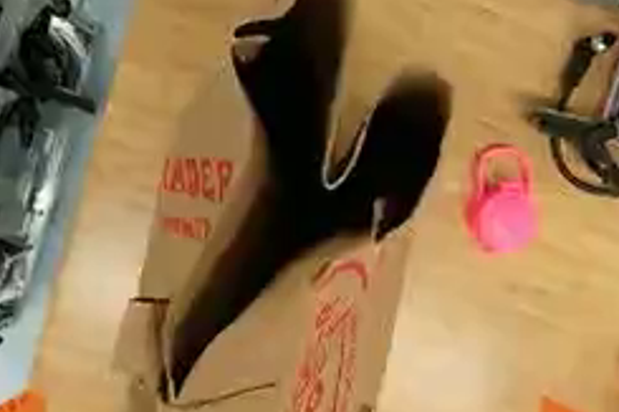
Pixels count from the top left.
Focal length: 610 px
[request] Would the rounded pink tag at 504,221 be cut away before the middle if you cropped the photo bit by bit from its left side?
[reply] no
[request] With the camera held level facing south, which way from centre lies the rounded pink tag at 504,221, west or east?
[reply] west
